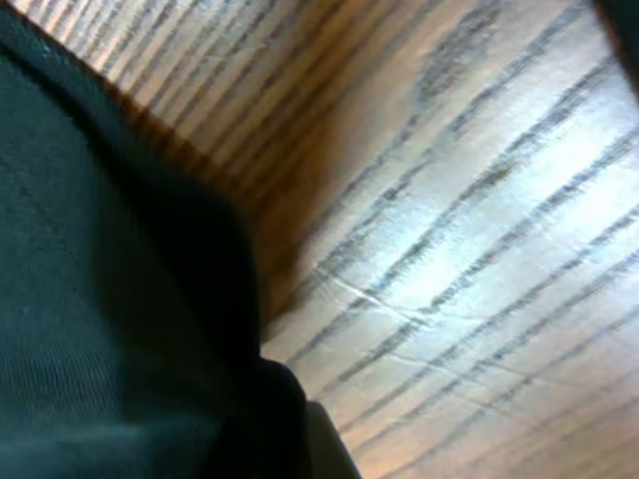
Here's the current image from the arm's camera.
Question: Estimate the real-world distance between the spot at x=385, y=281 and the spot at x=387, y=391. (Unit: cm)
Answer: Roughly 3.0 centimeters.

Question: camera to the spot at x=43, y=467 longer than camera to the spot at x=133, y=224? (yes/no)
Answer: Yes.

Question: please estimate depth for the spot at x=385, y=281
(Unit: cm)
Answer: Roughly 10.5 centimeters.

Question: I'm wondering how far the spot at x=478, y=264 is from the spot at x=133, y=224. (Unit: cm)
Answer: Roughly 6.3 centimeters.

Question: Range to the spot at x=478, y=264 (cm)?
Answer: Roughly 10.3 centimeters.

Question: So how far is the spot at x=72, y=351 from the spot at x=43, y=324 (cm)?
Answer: Roughly 0.8 centimeters.

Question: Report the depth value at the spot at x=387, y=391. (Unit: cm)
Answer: Roughly 12.1 centimeters.

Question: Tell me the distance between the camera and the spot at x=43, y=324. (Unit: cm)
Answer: Roughly 10.4 centimeters.

